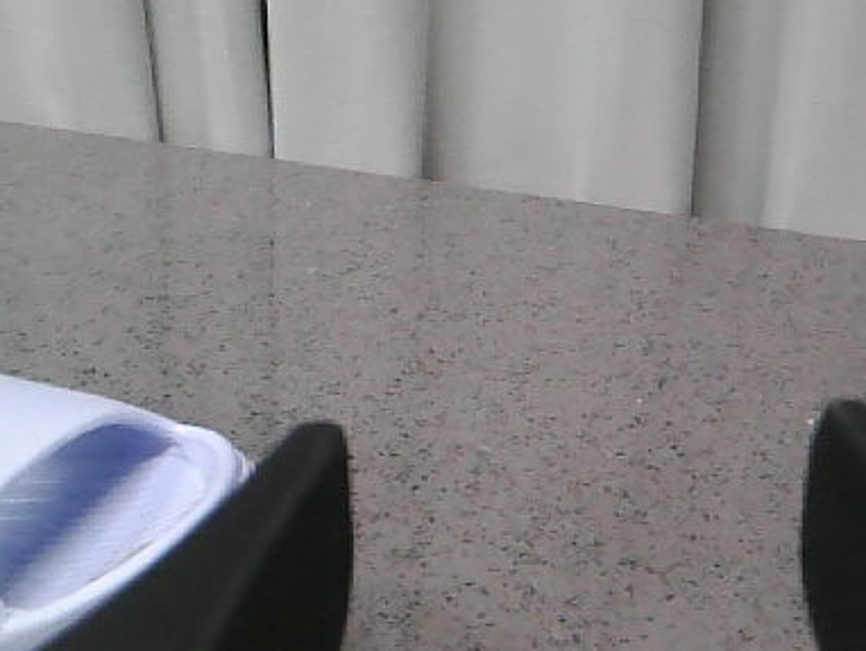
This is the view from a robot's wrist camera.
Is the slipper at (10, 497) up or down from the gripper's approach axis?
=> down
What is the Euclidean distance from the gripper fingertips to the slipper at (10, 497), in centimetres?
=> 21.3 cm
